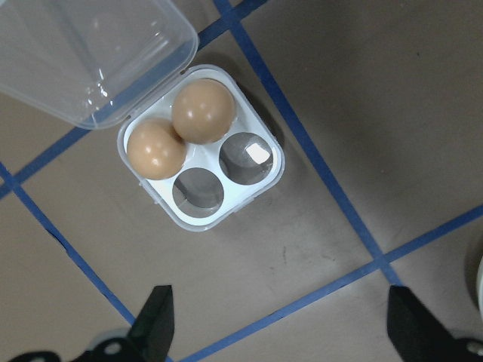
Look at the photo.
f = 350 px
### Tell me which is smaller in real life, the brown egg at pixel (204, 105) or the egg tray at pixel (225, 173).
the brown egg

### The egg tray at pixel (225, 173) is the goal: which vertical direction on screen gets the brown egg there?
down

